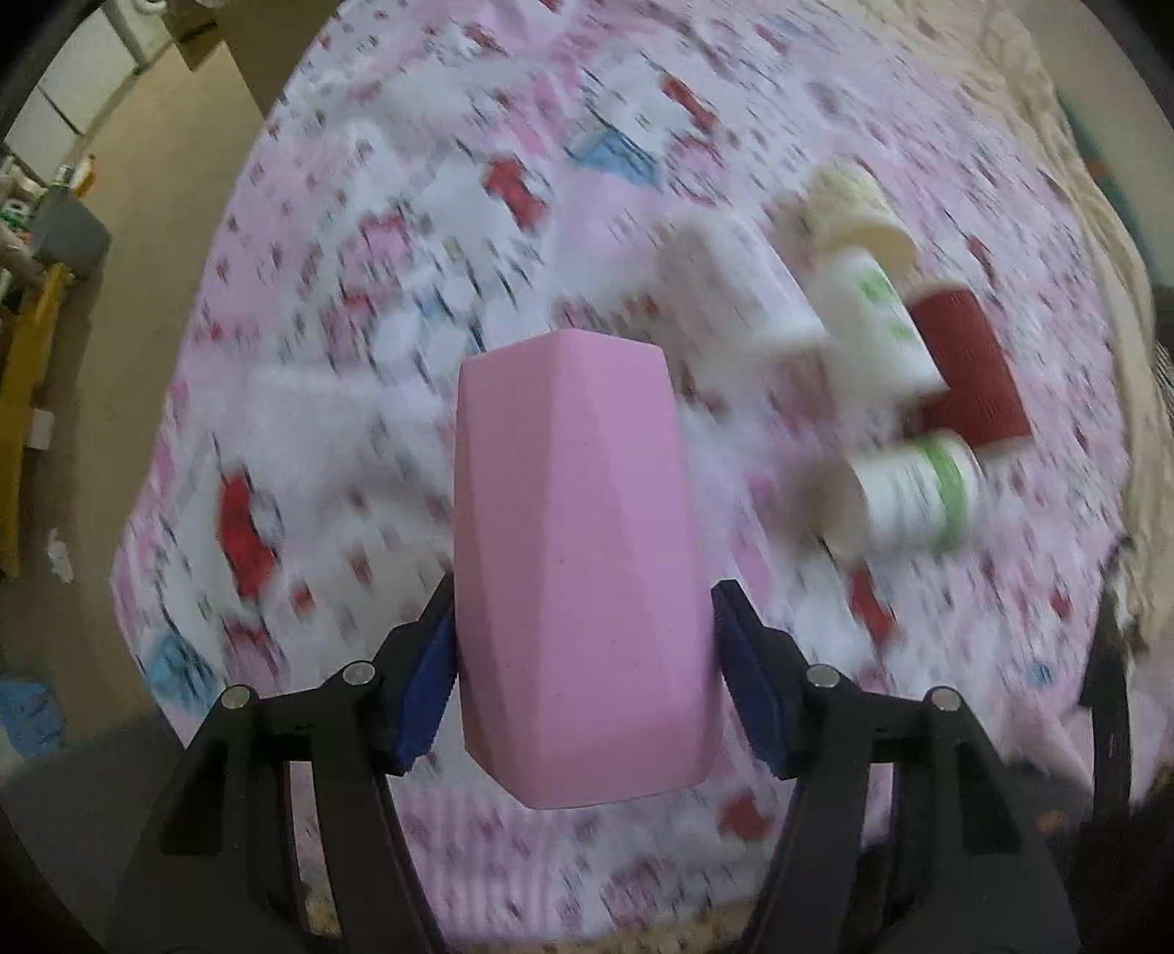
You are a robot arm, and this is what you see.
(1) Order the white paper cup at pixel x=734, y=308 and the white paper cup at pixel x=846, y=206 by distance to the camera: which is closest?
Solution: The white paper cup at pixel x=734, y=308.
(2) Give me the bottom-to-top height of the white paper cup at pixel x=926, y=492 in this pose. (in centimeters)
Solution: 7.3 centimetres.
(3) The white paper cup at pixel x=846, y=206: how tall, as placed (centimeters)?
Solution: 6.6 centimetres.
